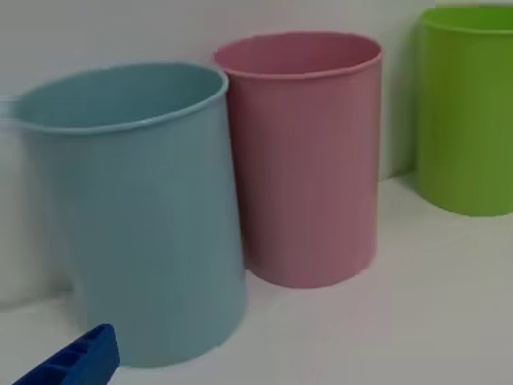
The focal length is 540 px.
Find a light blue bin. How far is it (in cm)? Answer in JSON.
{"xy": [135, 210], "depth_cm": 37.9}
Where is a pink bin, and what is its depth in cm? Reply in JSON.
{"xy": [306, 157], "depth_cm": 47.0}
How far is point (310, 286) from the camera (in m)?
0.540
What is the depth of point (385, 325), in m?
0.492
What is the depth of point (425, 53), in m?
0.608
